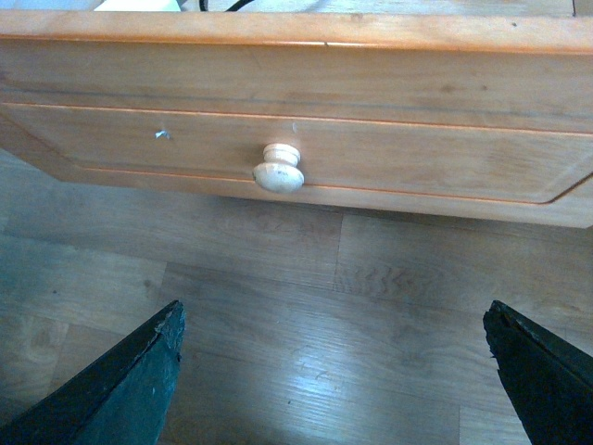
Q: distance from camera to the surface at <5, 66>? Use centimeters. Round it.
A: ~15 centimeters
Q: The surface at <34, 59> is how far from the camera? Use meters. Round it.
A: ~0.14 meters
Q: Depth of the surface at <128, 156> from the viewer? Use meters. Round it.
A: ~0.22 meters
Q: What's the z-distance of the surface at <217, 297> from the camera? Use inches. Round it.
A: ~21 inches
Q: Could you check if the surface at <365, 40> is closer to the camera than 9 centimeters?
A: no
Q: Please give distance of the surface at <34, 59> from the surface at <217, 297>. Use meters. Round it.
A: ~0.42 meters
